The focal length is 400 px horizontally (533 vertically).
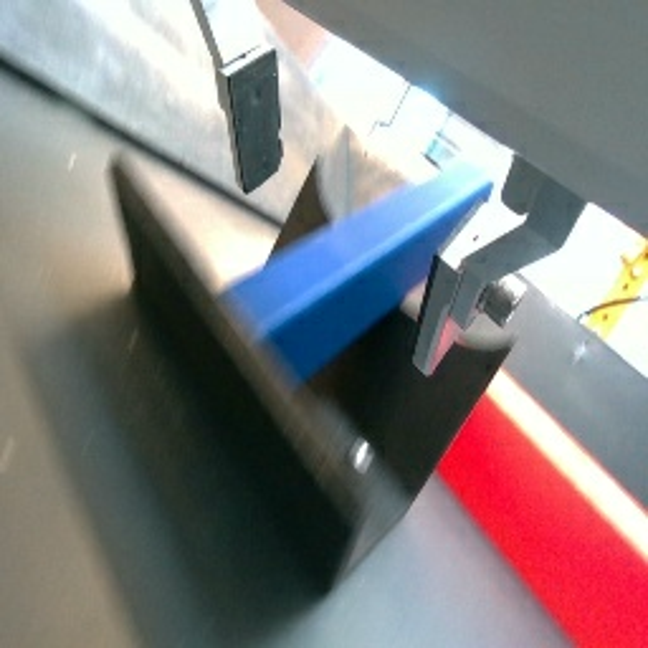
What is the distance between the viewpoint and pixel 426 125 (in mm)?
1988

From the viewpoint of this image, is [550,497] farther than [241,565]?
Yes

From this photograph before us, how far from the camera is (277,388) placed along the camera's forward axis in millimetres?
95

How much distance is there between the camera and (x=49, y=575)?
0.074 m

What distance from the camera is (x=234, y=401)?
11.3cm

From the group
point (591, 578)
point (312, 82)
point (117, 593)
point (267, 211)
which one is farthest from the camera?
point (312, 82)

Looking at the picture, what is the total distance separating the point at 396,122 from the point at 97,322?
82.49 inches

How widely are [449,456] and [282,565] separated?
0.157 m

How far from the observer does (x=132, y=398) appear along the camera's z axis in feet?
0.393

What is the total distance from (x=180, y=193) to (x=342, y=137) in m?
0.426

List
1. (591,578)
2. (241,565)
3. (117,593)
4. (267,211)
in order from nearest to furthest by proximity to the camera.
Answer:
(117,593) < (241,565) < (591,578) < (267,211)

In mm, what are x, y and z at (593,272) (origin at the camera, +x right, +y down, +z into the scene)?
(1012, -142, 1430)

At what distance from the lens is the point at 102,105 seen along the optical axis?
287 millimetres

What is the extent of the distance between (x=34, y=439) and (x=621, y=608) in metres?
0.249

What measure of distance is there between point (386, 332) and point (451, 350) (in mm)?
30

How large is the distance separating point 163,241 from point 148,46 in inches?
11.03

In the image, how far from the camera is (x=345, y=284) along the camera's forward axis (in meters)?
0.135

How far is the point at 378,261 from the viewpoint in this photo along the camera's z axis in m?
0.146

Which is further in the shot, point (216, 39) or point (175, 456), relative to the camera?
point (216, 39)

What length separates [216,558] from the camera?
0.100m

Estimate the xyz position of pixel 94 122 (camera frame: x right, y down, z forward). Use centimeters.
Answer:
(-16.3, -11.1, 28.8)

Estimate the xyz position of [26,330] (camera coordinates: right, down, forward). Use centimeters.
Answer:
(-8.2, 0.1, 11.1)

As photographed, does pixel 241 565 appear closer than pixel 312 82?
Yes
